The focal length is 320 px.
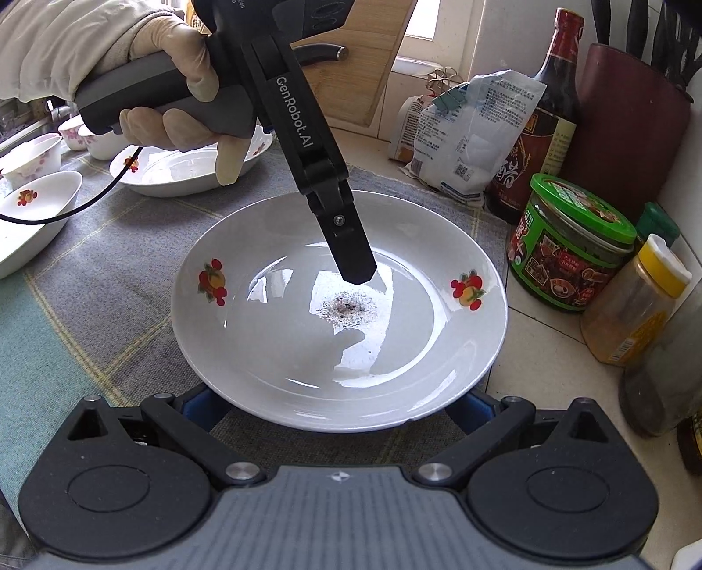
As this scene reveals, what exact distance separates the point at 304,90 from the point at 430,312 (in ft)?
0.426

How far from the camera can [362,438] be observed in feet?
0.468

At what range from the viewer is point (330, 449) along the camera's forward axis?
14.0 centimetres

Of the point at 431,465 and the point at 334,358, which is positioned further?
the point at 334,358

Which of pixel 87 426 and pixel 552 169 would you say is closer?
pixel 87 426

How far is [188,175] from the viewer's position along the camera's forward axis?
0.989ft

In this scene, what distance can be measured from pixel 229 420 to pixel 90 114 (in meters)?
0.178

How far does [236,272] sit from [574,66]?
1.123 feet

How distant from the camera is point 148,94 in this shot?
12.2cm

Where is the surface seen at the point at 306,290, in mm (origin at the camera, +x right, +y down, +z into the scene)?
(-22, -4, 191)

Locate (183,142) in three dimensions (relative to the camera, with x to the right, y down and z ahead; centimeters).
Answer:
(-8.4, -8.0, 14.4)

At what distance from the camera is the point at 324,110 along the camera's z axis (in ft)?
1.089

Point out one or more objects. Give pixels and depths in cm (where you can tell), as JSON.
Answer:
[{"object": "white plate", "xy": [281, 351], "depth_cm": 16.2}, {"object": "yellow-capped spice bottle", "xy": [641, 303]}, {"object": "green jar", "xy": [566, 250], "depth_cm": 20.0}, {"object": "grey-blue mat", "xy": [101, 307], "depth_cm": 18.2}]

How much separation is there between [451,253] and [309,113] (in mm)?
122

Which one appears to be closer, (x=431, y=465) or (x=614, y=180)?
(x=431, y=465)

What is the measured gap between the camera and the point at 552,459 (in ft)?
0.178

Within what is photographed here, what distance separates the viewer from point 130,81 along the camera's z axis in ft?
0.372

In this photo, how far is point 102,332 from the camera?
0.557 feet
